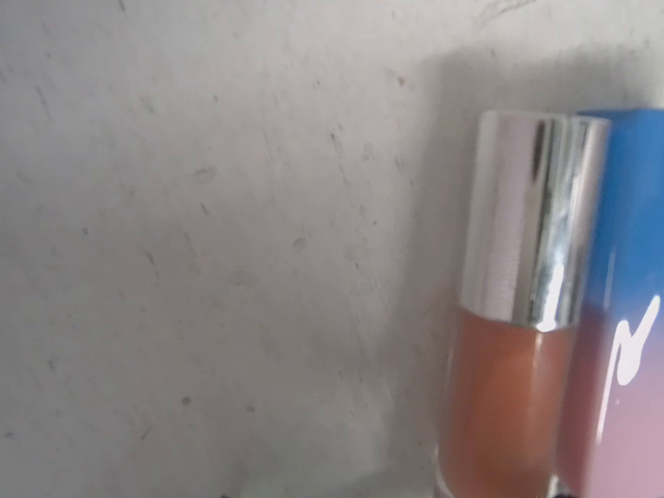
Q: Which is farther away in this picture, the point at column 626, row 19 or the point at column 335, row 496?
A: Probably the point at column 335, row 496.
Q: Work out how far the point at column 582, row 223 is from the camera's viewpoint.
A: Somewhere near 8.0 centimetres.
Q: Find the distance between the point at column 622, row 230 and the camera.
A: Roughly 8.1 centimetres.
Q: Tell me the distance between the camera and the point at column 609, row 312.
A: It's about 8.5 centimetres away.
